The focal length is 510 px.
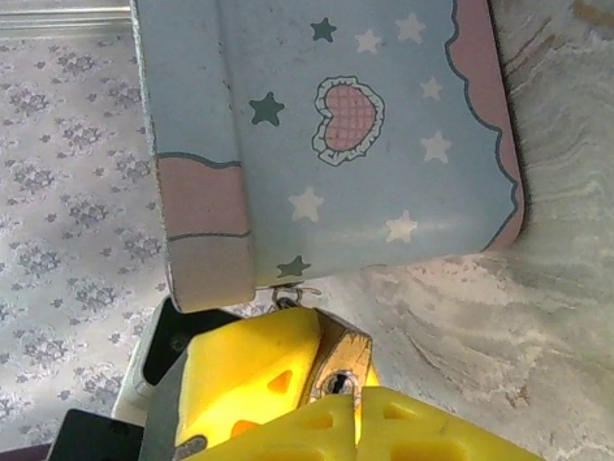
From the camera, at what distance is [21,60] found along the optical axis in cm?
75.8

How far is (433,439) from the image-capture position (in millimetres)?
71

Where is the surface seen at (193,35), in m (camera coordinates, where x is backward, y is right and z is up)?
(-0.101, -0.022, 0.038)

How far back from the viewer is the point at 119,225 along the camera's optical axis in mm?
723

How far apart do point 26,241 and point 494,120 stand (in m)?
0.72

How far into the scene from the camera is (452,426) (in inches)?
2.92

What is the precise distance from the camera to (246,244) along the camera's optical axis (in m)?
0.10

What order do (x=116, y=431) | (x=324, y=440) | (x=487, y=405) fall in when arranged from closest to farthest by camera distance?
(x=324, y=440), (x=487, y=405), (x=116, y=431)

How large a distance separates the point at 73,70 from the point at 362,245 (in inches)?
30.88

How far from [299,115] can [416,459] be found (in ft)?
0.22

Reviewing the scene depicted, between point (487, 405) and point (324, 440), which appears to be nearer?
point (324, 440)

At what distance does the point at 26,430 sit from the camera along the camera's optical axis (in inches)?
25.40

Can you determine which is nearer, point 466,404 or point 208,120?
point 208,120

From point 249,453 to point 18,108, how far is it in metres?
0.80

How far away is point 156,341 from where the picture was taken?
203 mm

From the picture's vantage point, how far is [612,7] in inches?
3.06

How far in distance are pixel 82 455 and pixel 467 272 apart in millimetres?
126

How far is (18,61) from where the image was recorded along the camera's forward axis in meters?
0.76

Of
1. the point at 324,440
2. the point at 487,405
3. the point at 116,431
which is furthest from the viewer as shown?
the point at 116,431

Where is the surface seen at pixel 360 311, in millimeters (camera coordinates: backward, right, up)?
(-256, 28, -41)

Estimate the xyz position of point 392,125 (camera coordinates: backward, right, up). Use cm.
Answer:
(-10.5, 1.8, 2.2)

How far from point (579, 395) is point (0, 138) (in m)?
0.80
